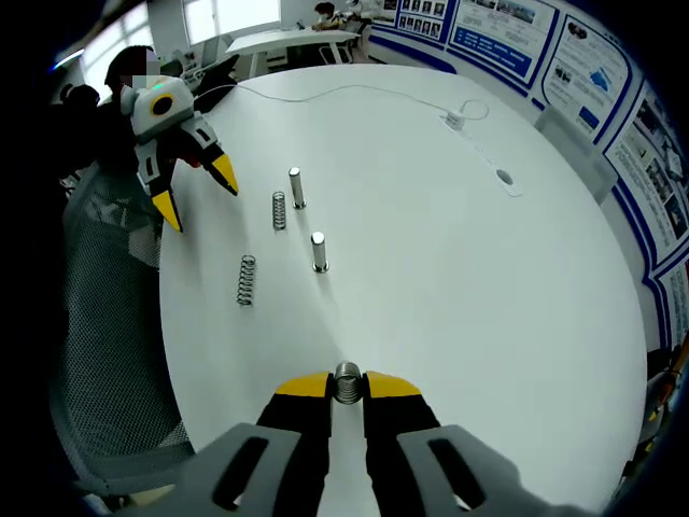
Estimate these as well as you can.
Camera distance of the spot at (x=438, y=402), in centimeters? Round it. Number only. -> 19
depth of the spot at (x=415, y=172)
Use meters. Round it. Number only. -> 0.32
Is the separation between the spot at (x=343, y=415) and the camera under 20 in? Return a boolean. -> True
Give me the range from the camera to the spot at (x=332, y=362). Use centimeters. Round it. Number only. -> 20
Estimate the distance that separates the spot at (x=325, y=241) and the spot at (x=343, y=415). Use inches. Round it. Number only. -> 7
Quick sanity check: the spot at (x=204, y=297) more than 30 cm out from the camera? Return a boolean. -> False
